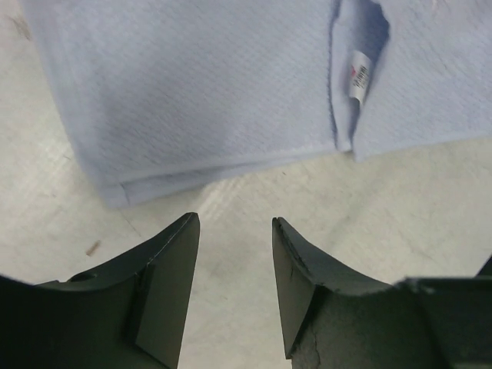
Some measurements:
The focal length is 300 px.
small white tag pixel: column 358, row 74
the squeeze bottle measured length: Squeeze bottle not found
